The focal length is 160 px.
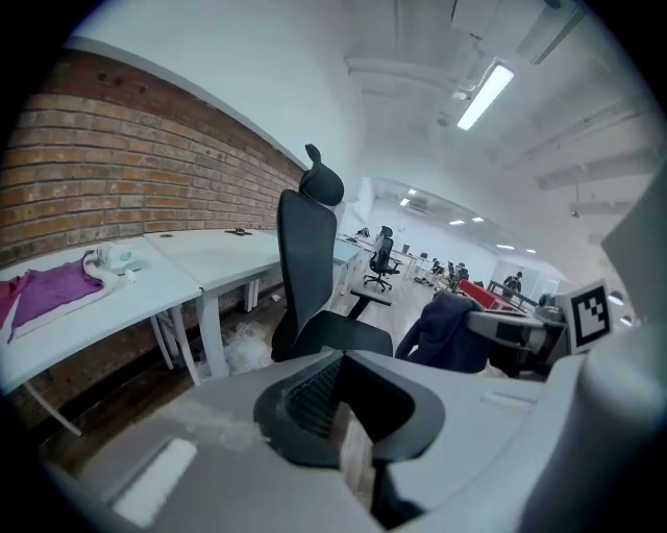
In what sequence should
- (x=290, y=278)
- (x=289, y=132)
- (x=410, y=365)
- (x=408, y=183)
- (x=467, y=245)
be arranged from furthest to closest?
(x=467, y=245), (x=408, y=183), (x=289, y=132), (x=290, y=278), (x=410, y=365)

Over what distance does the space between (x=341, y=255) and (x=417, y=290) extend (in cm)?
316.0

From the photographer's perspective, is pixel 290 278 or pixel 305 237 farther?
pixel 305 237

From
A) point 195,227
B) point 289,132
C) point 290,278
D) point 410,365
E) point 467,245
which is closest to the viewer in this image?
point 410,365

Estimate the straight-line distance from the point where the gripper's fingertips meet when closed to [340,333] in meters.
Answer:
0.701

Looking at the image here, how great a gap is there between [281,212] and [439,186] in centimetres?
320.2

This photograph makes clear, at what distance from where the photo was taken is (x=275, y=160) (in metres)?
1.040

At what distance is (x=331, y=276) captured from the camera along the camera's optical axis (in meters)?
0.832

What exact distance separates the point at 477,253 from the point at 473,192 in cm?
321.1

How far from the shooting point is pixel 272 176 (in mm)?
1096

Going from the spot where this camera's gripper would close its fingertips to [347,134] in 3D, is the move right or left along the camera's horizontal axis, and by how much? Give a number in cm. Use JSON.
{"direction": "right", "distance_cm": 10.9}

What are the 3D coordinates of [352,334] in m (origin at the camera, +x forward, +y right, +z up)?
(0.782, 0.072, -0.316)

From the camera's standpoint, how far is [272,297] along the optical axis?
1657mm

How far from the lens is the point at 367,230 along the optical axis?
17.525 feet

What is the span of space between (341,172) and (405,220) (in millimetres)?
3863

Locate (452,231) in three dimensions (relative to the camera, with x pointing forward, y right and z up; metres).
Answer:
(4.621, 3.906, 1.451)

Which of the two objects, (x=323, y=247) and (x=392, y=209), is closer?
(x=323, y=247)

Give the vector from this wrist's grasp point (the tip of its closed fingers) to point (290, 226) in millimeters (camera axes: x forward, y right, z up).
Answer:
(286, -136, 179)

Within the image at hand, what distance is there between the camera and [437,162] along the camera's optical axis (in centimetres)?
226.0

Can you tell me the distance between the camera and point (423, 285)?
14.212 feet

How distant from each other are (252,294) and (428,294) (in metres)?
3.872

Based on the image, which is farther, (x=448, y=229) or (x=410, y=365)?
(x=448, y=229)

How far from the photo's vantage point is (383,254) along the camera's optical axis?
2723 millimetres

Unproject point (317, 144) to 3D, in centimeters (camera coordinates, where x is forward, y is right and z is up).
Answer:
(125.2, -20.6, 124.7)

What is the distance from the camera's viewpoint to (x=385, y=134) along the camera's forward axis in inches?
93.20

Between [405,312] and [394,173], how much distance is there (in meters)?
2.507

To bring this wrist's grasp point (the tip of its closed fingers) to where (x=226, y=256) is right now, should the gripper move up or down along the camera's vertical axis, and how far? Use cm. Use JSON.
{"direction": "up", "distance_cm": 11.7}
